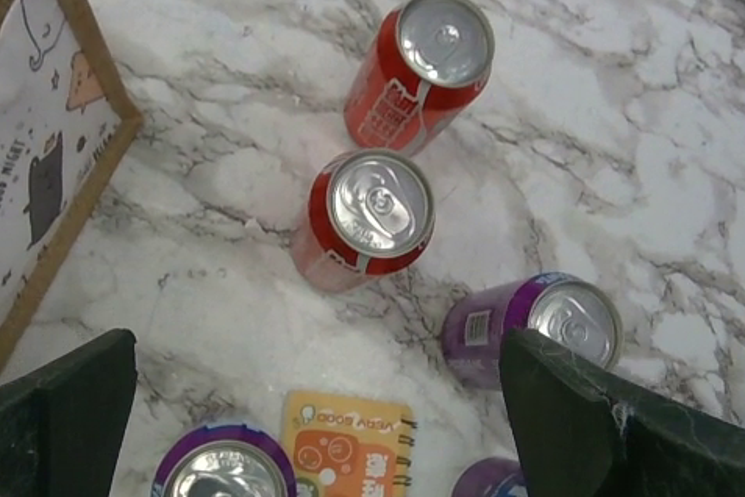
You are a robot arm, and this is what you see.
The approach-axis offset between the TCP and the red can at (428, 63) is 7.7 inches.
The purple can at (556, 305) is located 7.6 inches from the end effector's fingertips.
Only counting the approach direction, the red-rimmed can at (366, 227) is forward of the fingertip plane by 4.6 inches.
In the photo, the red-rimmed can at (366, 227) is found to the right of the gripper.
